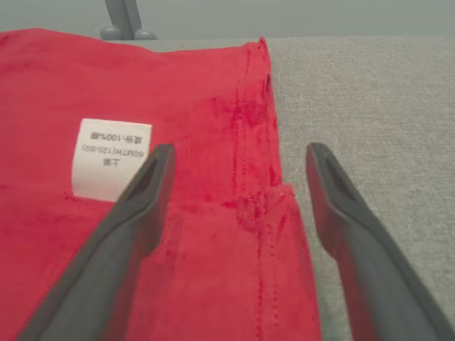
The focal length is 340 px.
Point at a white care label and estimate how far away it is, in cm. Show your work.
Location: (111, 155)
Opposite edges: (105, 199), (115, 121)
Size in the image = √((115 − 105)² + (199 − 121)²) = 79 px
Actual size ≈ 3.0 cm
Distance = focal length × actual size ÷ size in the image = 340 × 3.0 ÷ 79 = 12.9 cm
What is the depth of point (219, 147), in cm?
16.2
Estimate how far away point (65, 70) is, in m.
0.223
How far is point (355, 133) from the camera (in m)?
0.175
